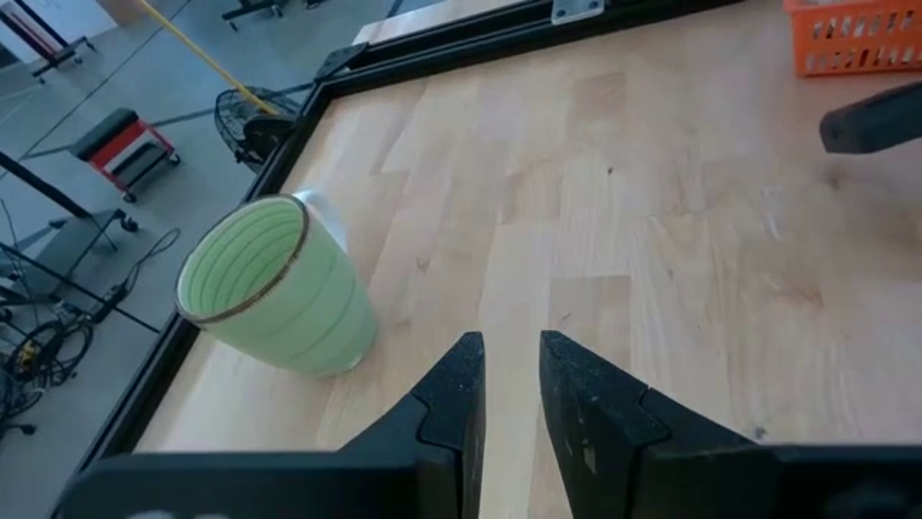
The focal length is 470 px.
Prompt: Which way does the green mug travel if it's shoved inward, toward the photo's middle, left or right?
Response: right

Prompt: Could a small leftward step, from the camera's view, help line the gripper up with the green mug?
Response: yes

